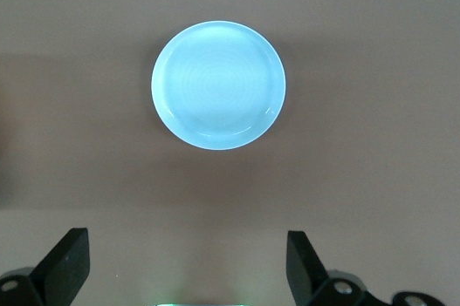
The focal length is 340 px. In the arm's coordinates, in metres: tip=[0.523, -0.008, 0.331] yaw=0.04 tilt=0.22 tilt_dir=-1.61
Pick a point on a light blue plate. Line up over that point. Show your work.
Light blue plate: at (217, 81)
Going straight down, the gripper lands at: (206, 81)
Gap right in the image ≈ 0.016 m
Gap up in the image ≈ 0.000 m
Image right, in the arm's axes = (cos(yaw), sin(yaw)) = (cos(0.04), sin(0.04)) = (0.999, 0.040)
Image up, in the arm's axes = (-sin(yaw), cos(yaw)) = (-0.040, 0.999)
Move = gap right * image right + gap up * image up = 0.016 * (0.999, 0.040) + 0.000 * (-0.040, 0.999) = (0.016, 0.001) m
New position = tip + move = (0.523, -0.008) + (0.016, 0.001) = (0.539, -0.007) m
Distance to move = sqrt(0.016^2 + 0.001^2) = 0.016 m
Lined up before moving (within 0.02 m)? 0.016 < 0.02, so yes
